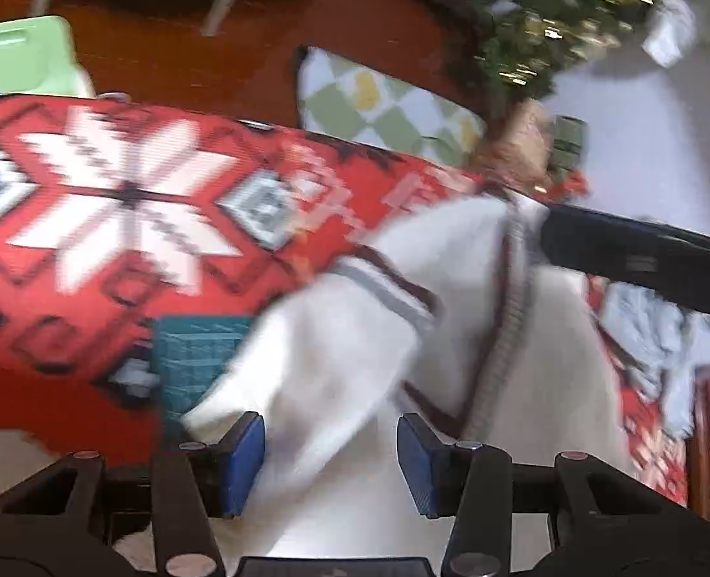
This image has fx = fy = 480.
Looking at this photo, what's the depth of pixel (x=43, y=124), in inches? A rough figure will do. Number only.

6

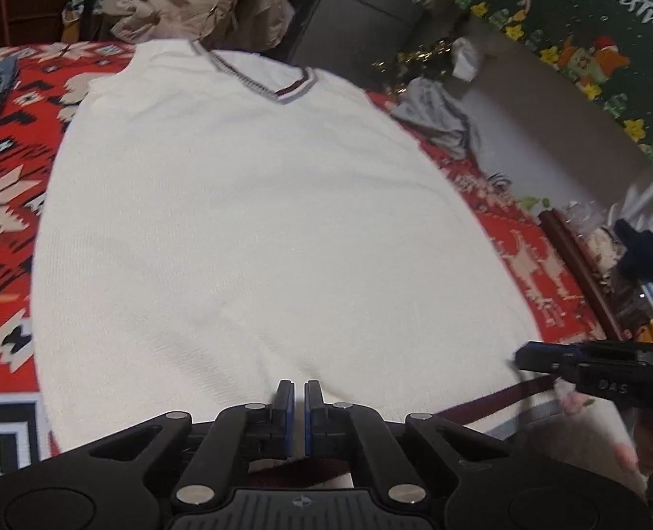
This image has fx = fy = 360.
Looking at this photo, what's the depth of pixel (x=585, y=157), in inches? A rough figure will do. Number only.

37

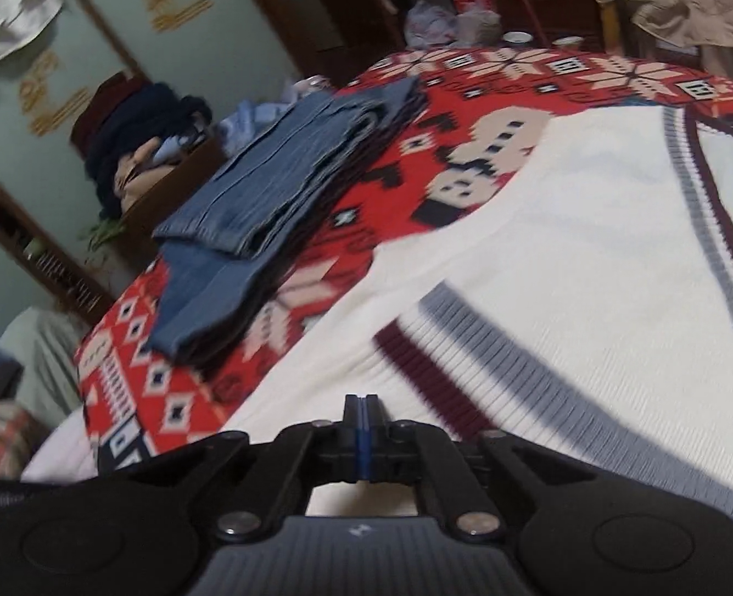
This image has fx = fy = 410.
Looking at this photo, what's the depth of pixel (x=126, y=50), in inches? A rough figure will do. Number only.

46

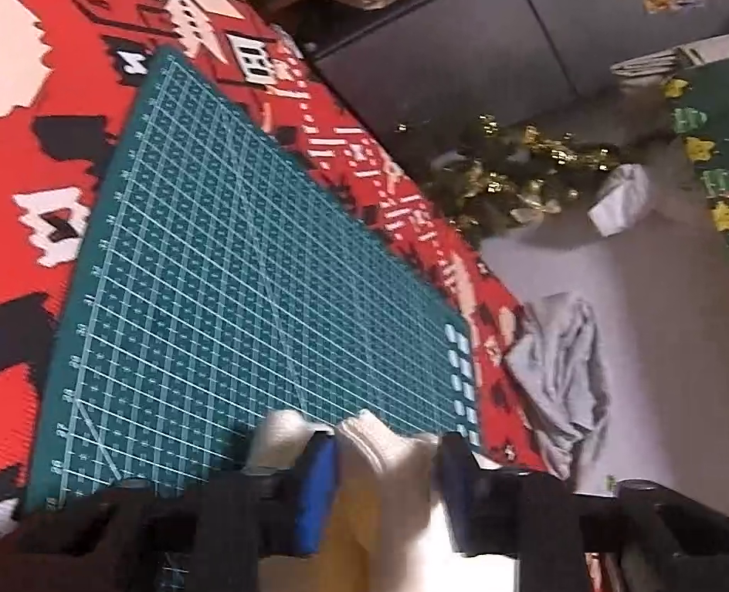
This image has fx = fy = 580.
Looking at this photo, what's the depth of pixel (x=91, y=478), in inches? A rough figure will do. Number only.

5

